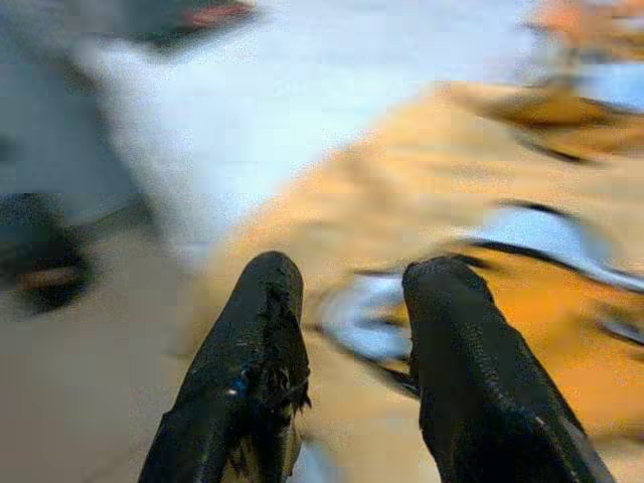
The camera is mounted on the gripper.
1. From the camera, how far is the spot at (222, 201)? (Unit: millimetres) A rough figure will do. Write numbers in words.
four hundred nineteen millimetres
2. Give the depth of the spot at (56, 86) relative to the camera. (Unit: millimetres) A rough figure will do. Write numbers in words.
one thousand four millimetres
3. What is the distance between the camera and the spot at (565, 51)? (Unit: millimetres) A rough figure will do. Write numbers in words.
two hundred ninety-six millimetres
